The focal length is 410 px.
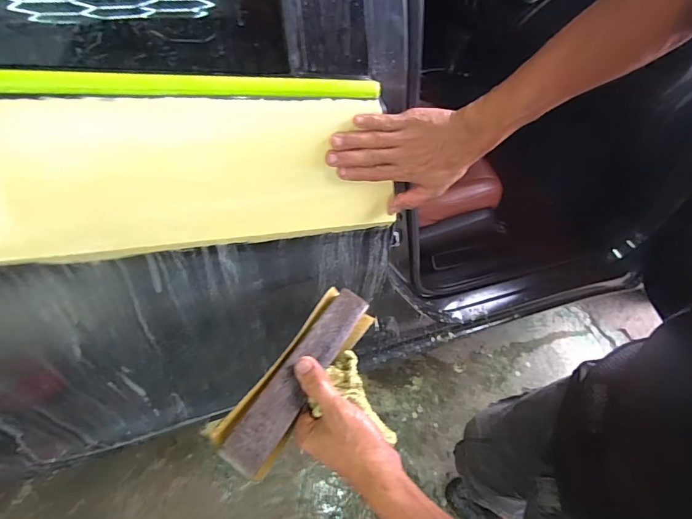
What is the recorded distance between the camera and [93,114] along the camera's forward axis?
0.382 metres

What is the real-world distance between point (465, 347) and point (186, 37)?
1.206m

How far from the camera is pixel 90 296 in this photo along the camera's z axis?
48.8cm

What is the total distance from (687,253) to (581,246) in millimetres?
274

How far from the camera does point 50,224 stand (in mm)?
405

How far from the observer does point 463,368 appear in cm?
129.5

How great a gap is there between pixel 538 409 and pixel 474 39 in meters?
1.198

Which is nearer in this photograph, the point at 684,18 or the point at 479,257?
the point at 684,18

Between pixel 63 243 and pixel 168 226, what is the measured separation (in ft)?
0.334

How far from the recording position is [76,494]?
1.009m

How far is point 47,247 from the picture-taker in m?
0.415

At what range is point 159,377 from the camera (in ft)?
2.184

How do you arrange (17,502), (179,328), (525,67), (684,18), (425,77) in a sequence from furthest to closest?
(425,77), (17,502), (179,328), (525,67), (684,18)

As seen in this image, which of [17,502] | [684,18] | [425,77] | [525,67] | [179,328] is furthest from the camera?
[425,77]

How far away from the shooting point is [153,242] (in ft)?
1.508

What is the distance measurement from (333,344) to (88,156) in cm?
31.2

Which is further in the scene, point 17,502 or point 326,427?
point 17,502

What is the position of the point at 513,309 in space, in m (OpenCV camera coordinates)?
(0.485, 0.143, 1.174)

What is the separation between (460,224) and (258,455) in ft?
2.889

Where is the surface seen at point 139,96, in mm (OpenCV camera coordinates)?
(-199, -157, 391)

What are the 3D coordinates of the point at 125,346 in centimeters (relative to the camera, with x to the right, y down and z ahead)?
(-30.8, 12.1, 56.6)

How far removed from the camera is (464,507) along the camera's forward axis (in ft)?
3.348

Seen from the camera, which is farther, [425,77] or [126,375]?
[425,77]
